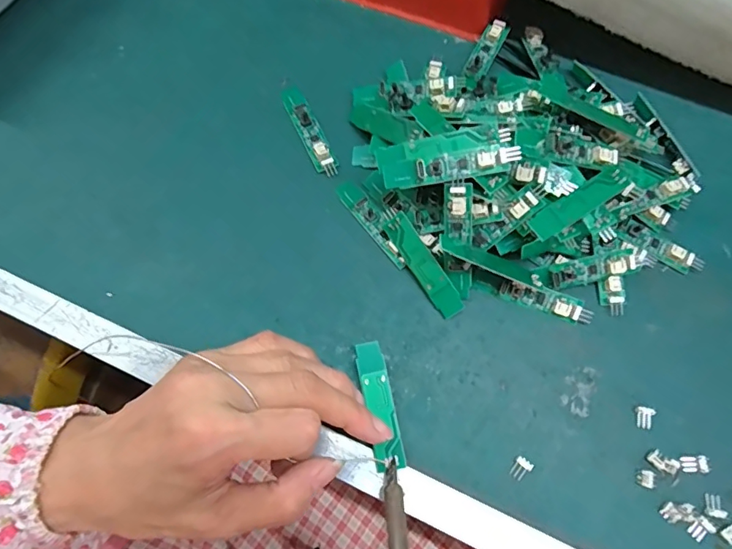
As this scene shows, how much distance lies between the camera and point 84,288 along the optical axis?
271 millimetres

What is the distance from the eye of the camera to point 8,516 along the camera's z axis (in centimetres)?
20.1

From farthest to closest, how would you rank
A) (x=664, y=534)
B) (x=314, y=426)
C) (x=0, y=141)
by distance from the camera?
(x=0, y=141)
(x=664, y=534)
(x=314, y=426)

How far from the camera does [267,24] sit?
1.075 ft

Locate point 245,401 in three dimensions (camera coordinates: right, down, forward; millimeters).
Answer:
(-51, 53, 205)

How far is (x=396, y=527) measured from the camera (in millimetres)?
213

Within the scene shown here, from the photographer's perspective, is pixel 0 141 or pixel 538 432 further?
pixel 0 141

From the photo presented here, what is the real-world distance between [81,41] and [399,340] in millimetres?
288

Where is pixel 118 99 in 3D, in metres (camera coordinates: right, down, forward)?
(-0.159, -0.112, 0.309)

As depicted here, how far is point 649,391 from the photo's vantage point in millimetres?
261

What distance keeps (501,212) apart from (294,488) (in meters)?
0.168

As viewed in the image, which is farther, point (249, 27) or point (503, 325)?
point (249, 27)

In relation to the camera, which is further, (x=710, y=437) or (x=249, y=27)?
(x=249, y=27)

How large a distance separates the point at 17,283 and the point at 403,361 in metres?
0.219

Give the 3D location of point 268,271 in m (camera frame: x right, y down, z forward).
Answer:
(-0.056, -0.002, 0.280)

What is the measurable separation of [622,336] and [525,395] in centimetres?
6.4

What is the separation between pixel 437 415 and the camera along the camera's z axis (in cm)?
25.6

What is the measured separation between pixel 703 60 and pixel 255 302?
0.302 meters

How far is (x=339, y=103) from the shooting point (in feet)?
1.022

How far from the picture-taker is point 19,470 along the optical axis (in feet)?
0.679

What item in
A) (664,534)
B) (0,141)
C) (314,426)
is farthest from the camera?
(0,141)

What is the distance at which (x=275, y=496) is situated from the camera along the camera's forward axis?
20.3cm

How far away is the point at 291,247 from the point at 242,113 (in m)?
0.094
